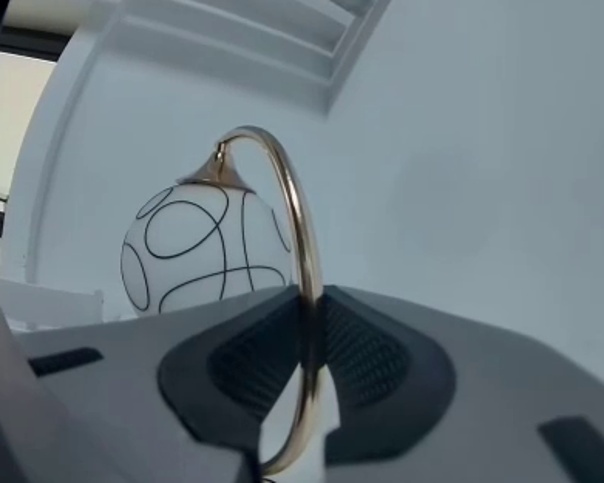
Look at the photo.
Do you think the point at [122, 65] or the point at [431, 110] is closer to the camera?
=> the point at [431, 110]
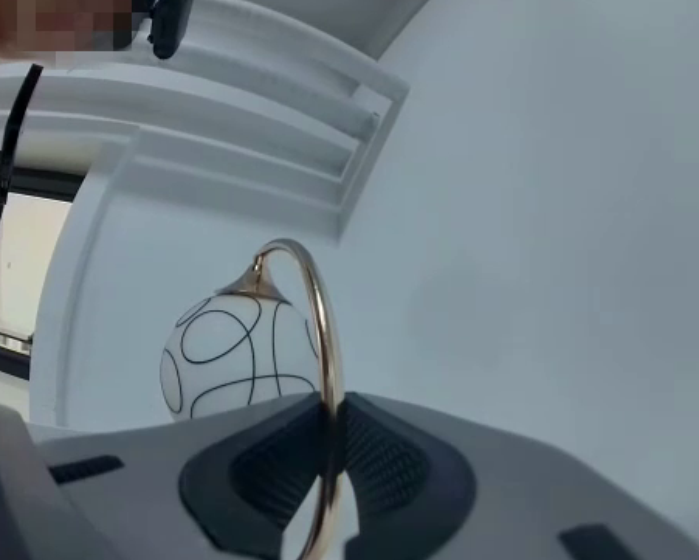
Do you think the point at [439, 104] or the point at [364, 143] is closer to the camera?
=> the point at [439, 104]
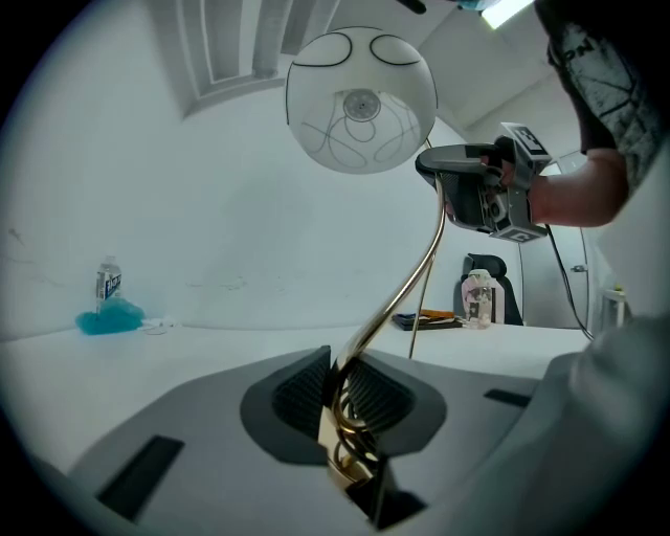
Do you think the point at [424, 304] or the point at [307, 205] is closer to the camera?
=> the point at [307, 205]
